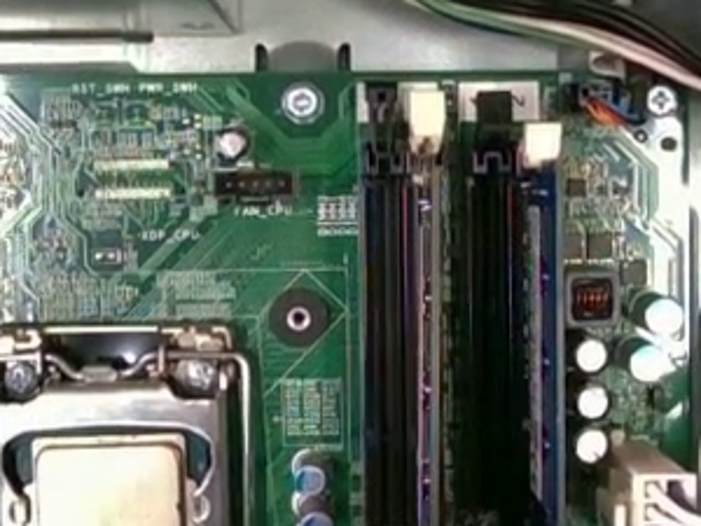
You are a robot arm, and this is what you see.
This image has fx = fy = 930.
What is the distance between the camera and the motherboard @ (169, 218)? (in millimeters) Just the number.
187

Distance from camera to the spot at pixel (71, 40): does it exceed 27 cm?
No

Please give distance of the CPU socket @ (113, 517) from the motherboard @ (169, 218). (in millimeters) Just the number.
60

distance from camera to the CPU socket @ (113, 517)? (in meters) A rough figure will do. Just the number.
0.19

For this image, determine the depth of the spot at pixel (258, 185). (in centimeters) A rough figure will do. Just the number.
18

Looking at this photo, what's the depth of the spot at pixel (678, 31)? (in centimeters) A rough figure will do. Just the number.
19

